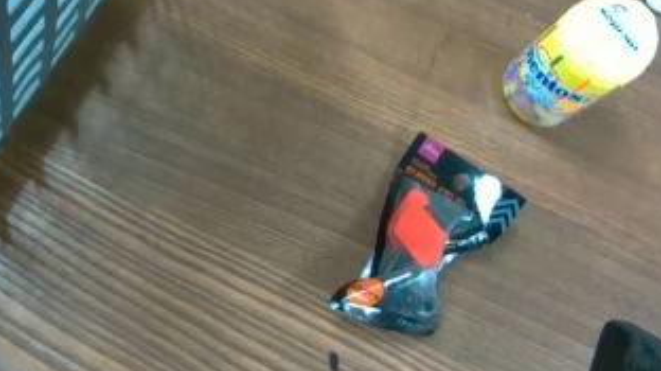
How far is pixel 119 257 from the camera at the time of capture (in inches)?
15.54

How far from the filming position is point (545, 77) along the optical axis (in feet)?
1.540

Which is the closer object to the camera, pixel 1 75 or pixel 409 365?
pixel 1 75

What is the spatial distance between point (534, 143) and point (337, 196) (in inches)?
6.20

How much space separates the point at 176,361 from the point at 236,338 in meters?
0.036

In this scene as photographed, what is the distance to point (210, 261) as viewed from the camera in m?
0.410

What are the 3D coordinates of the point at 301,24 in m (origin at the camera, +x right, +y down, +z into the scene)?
(-0.021, -0.116, 0.486)

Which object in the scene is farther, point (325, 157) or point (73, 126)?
point (325, 157)

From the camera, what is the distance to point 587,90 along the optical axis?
17.95 inches

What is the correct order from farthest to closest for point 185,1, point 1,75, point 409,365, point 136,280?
point 185,1 → point 409,365 → point 136,280 → point 1,75

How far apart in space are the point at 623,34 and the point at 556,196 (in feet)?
0.397

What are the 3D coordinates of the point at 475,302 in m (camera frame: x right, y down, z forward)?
(0.089, 0.072, 0.455)

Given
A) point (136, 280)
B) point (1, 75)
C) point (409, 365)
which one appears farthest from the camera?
point (409, 365)

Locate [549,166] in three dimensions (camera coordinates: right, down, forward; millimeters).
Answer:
(153, -15, 507)

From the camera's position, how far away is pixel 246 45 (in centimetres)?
46.6

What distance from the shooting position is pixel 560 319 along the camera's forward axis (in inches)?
18.45

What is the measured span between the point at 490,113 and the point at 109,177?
10.70 inches

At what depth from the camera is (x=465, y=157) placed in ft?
1.601

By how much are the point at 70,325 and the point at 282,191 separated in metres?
0.149

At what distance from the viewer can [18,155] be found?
0.394m

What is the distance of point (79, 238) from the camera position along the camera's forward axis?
39.0 centimetres

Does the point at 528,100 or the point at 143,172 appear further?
the point at 528,100

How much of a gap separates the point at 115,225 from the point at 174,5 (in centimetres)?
16.1
